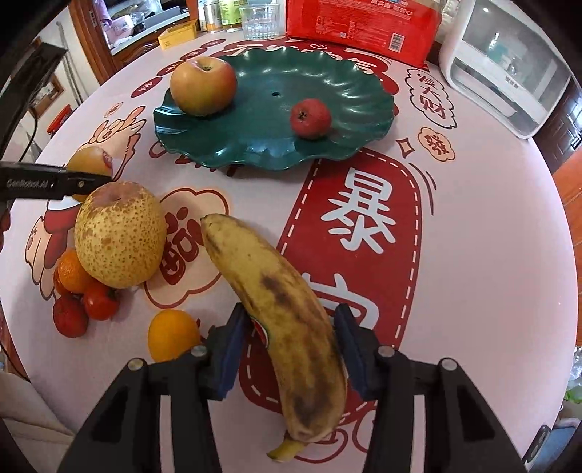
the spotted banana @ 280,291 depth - 9.9 centimetres
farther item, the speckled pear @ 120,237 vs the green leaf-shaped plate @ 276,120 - the green leaf-shaped plate
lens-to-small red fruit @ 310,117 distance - 14.6 centimetres
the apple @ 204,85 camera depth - 14.2 centimetres
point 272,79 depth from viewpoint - 20.1 centimetres
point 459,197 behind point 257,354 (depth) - 4.2 centimetres
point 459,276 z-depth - 13.4 centimetres
